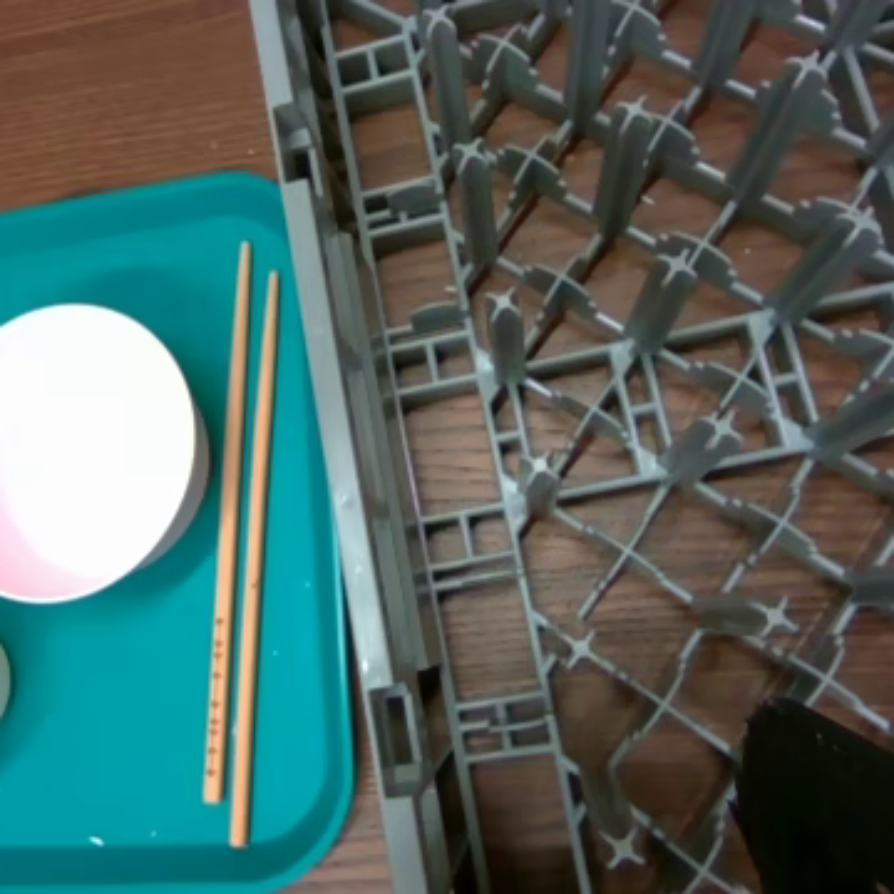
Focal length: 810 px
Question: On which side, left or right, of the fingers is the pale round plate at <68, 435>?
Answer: Left.

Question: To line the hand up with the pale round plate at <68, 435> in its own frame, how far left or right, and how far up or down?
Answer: Left by 13.0 centimetres; down by 7.5 centimetres.

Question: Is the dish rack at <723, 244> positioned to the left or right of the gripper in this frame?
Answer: Right.

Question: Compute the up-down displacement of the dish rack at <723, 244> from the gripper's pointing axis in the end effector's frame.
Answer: Up by 0.9 centimetres.

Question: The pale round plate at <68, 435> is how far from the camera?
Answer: 36.0 centimetres.

